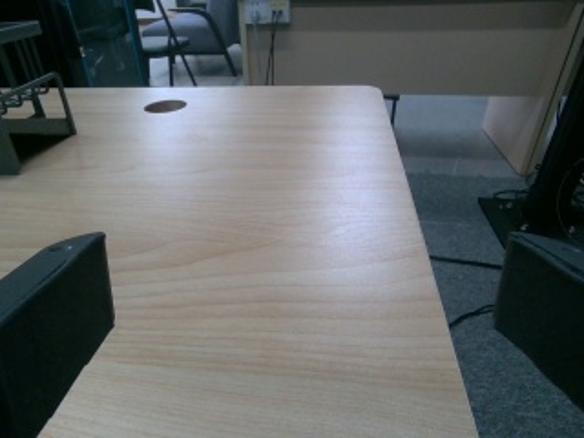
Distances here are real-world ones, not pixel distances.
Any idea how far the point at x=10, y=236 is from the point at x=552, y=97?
About 180.8 cm.
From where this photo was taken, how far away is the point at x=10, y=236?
About 23.9 cm.
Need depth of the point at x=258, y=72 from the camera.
About 160.1 cm.
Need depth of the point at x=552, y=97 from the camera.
About 154.5 cm.
